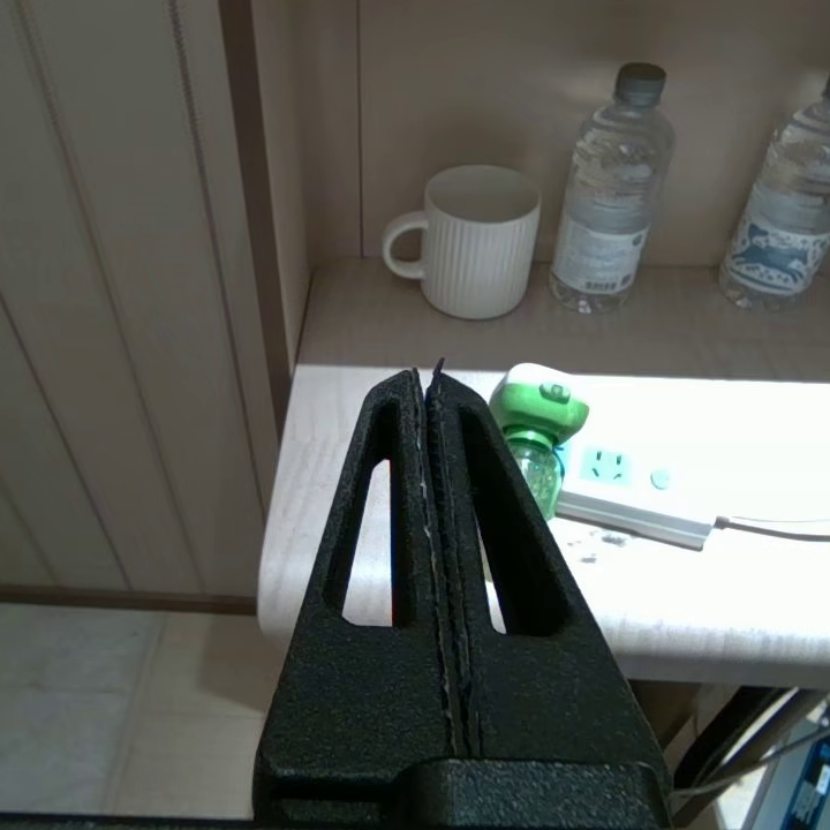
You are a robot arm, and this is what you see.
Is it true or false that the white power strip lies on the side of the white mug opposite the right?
False.

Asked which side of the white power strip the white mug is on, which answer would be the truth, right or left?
Left.

